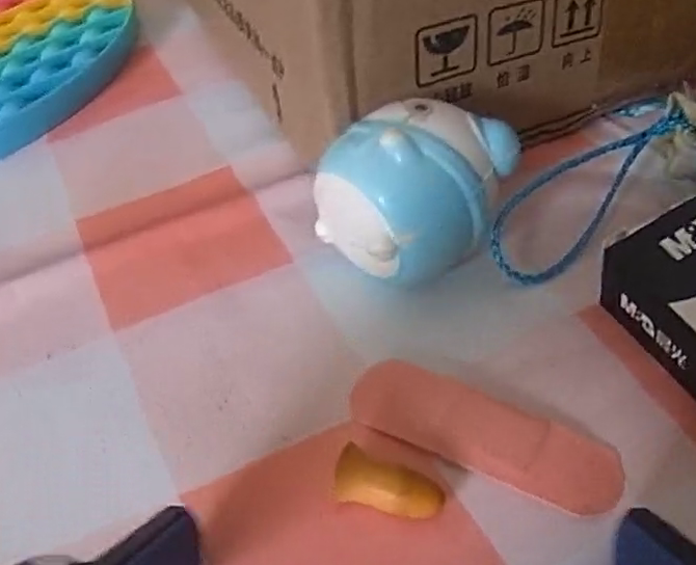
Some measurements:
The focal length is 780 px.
In camera coordinates, the surface at <207, 290> has a depth of 8.5 inches.
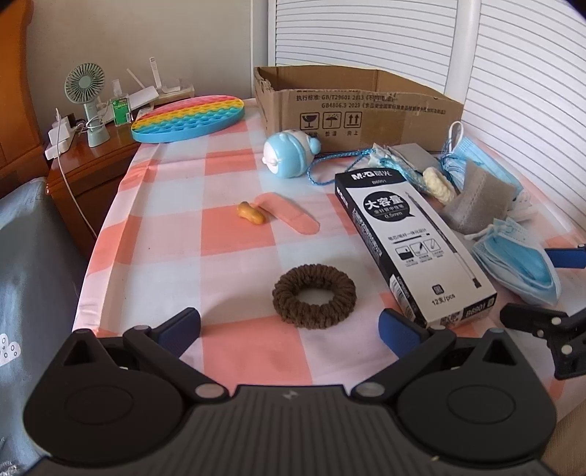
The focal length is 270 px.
In camera coordinates, the surface at <500, 187> has a depth of 7.6 inches.
